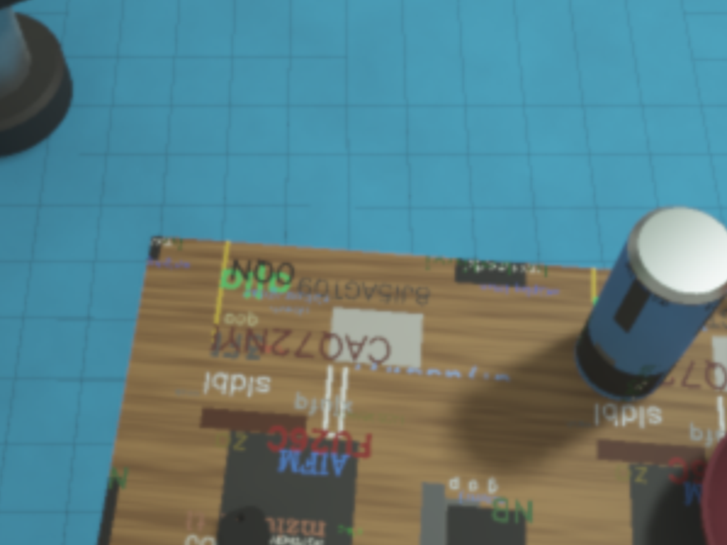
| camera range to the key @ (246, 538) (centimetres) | 58 |
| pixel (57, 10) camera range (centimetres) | 75 |
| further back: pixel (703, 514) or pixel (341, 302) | pixel (341, 302) |
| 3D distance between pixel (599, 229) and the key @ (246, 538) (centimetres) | 28 |
